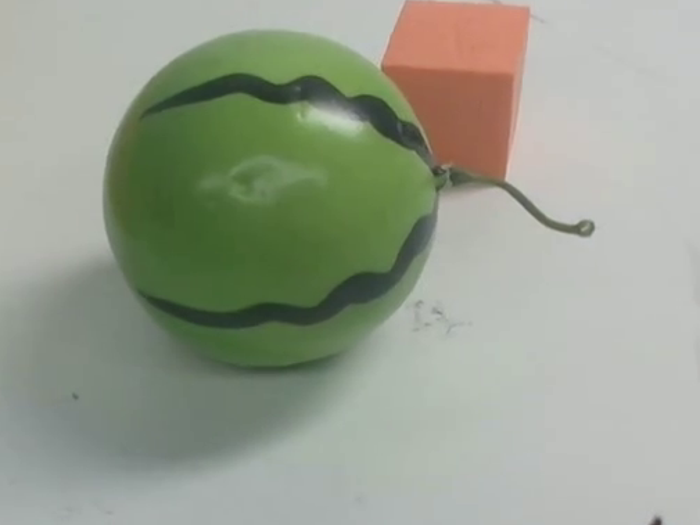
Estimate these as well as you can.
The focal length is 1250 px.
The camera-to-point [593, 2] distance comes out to 411 mm.
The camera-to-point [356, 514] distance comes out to 265 mm.
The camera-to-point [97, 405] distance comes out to 290 mm.
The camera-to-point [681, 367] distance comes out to 294 mm.
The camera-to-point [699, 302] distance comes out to 309 mm.
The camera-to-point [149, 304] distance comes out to 270 mm.
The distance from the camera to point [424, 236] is 275 mm.
